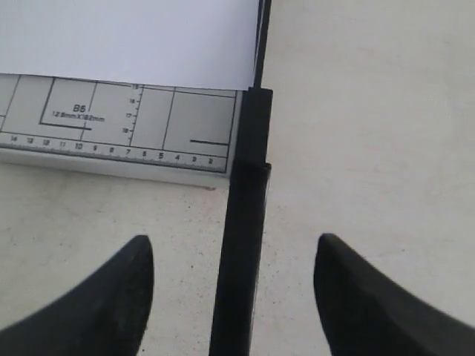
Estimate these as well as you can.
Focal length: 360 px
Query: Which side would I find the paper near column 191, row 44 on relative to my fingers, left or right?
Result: left
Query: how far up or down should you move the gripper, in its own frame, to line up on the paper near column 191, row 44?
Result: up 2.4 in
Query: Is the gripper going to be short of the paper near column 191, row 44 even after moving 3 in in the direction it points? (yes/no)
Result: yes
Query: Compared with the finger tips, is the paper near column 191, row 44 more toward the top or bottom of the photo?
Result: top
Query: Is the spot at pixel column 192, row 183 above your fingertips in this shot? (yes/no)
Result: yes
